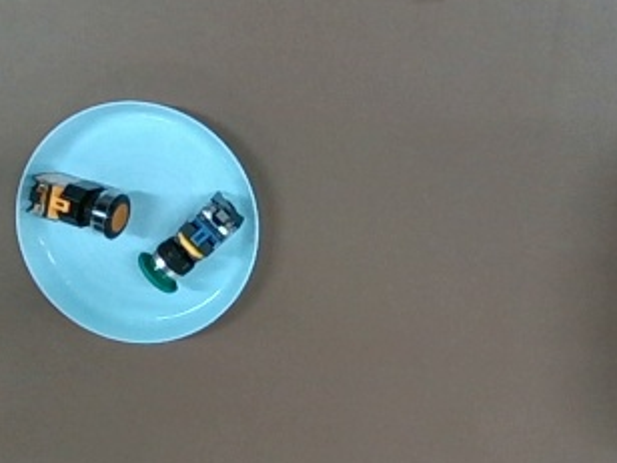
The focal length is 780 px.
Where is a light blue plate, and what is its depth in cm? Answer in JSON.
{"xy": [147, 149], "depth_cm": 58.7}
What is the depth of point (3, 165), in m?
0.598
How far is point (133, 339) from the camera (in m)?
0.600
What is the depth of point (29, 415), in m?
0.642
